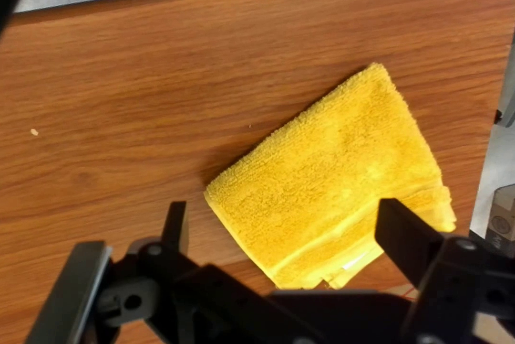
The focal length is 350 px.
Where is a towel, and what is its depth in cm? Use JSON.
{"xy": [314, 176], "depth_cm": 31.1}
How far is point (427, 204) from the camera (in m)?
0.306
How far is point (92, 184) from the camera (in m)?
0.296
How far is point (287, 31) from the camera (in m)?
0.268
